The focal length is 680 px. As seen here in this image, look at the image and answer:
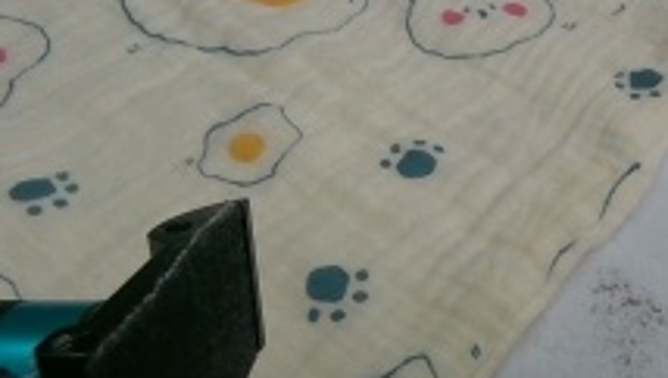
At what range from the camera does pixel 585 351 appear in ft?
0.478

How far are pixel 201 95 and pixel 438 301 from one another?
0.335 feet

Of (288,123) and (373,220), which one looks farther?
(288,123)

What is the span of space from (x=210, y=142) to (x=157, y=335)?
130 millimetres

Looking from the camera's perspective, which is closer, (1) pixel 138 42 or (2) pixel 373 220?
(2) pixel 373 220

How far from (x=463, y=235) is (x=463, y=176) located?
0.020 m

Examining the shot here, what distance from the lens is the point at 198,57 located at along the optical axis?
229 millimetres

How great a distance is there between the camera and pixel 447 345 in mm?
152

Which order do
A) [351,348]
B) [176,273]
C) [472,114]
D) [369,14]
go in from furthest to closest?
1. [369,14]
2. [472,114]
3. [351,348]
4. [176,273]

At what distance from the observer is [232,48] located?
0.757 ft

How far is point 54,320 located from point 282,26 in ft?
0.560

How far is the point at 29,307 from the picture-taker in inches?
3.26

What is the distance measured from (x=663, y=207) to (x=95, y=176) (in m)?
0.154

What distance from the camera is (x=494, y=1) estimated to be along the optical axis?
23.2 cm

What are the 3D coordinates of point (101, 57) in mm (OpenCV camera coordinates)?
(-72, -42, 234)

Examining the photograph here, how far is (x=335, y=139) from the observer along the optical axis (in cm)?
19.9

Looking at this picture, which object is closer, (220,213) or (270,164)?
(220,213)

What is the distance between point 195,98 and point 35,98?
48 millimetres

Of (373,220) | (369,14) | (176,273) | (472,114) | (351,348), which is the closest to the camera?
(176,273)

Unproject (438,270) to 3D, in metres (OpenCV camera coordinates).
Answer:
(0.026, 0.020, 0.166)

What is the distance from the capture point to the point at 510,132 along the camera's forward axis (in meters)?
0.192

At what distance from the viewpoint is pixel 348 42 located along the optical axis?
0.226 metres

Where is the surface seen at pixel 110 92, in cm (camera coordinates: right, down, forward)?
(-6.6, -2.9, 22.3)
